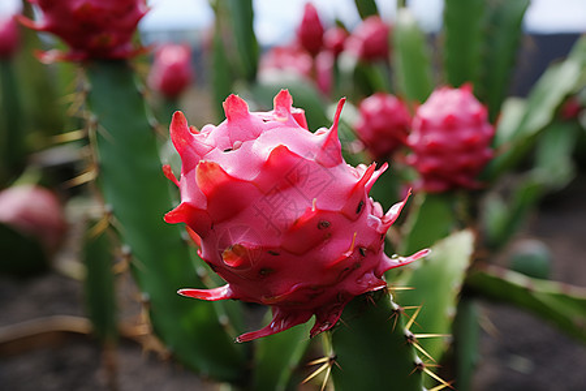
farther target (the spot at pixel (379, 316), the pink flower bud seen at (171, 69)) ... pink flower bud seen at (171, 69)
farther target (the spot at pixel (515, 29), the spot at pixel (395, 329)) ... spot at pixel (515, 29)
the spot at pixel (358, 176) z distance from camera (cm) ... 34.5
